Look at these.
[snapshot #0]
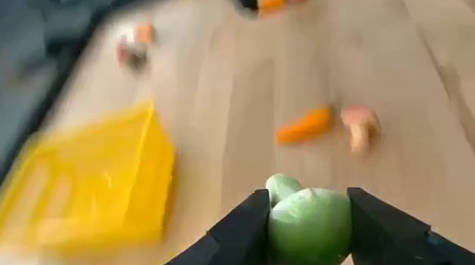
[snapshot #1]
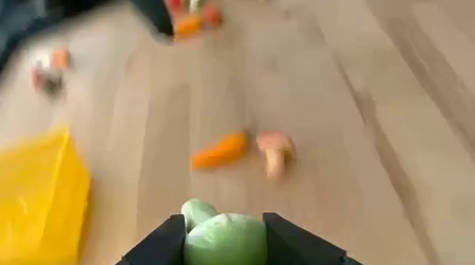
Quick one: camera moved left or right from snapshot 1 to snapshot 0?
Left

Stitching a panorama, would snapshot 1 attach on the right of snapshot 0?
Yes

